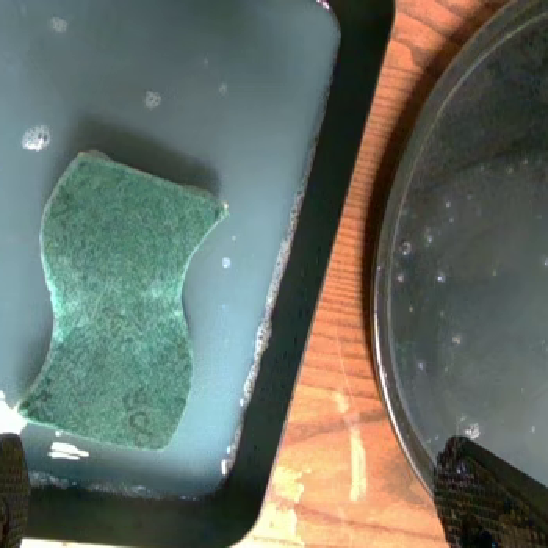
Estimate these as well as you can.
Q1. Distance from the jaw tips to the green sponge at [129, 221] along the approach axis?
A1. 13 cm

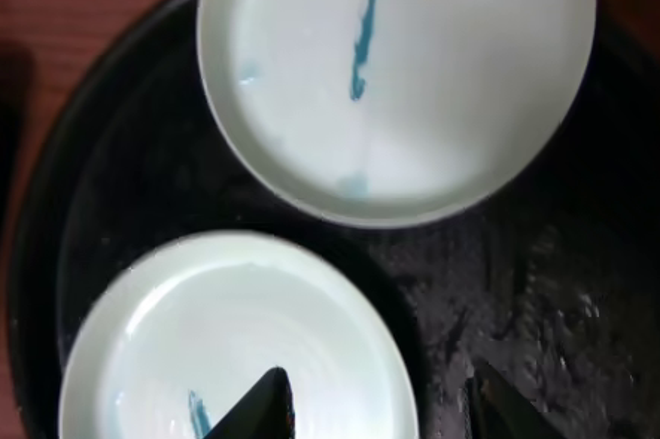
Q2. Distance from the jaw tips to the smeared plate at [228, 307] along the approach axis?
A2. 14 cm

